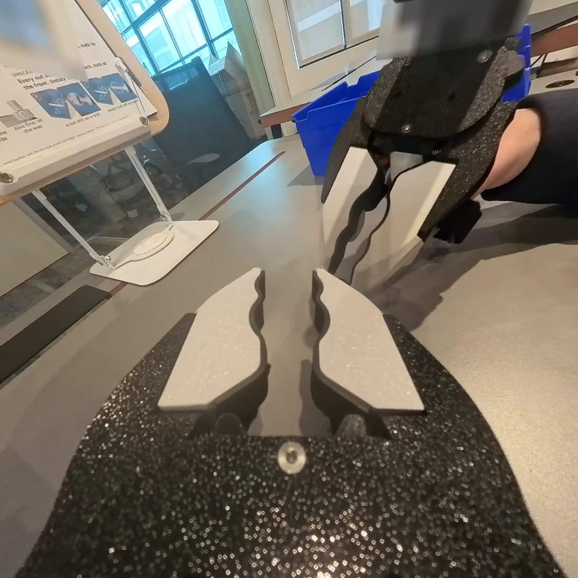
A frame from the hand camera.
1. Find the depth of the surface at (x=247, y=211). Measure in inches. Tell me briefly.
The depth of the surface at (x=247, y=211) is 17.1 inches.
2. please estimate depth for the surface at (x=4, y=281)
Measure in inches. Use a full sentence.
Seen from the camera, the surface at (x=4, y=281) lies at a depth of 102.4 inches.
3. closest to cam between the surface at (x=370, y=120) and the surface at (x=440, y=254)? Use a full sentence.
The surface at (x=370, y=120) and the surface at (x=440, y=254) differ in depth, and the closer of them is the surface at (x=370, y=120).
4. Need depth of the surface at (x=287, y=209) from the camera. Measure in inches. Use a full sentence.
The surface at (x=287, y=209) appears at a camera distance of 15.3 inches.
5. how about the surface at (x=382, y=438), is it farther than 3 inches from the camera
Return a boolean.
false
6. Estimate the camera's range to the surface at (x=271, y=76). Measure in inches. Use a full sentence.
As far as I can tell, the surface at (x=271, y=76) is 137.6 inches from the camera.
